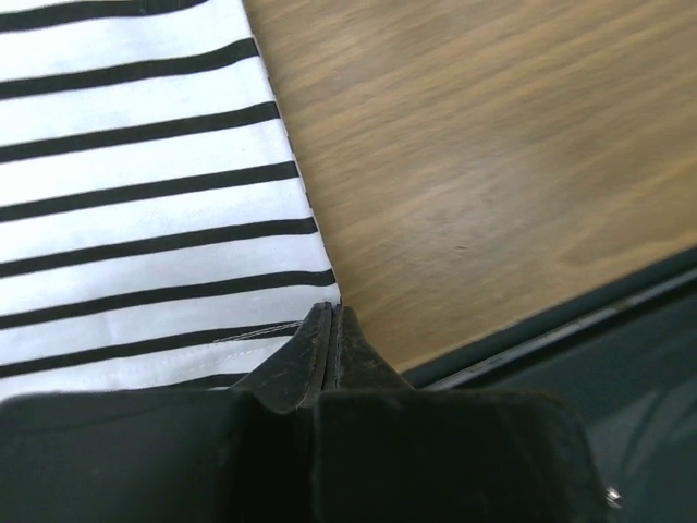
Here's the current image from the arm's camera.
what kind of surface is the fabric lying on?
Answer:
It's lying on a brown wood-grain surface with a dark edge.
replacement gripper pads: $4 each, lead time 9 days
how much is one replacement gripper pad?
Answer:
One replacement gripper pad costs $4.
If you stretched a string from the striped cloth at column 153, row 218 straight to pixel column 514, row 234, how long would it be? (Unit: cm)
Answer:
13.3 cm
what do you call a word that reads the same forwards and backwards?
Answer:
It's called a palindrome.
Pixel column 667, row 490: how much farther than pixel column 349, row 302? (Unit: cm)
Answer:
3.2 cm
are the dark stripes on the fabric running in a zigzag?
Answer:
No, they're roughly straight, parallel bands.
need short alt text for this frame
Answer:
Gripper at the edge of striped fabric
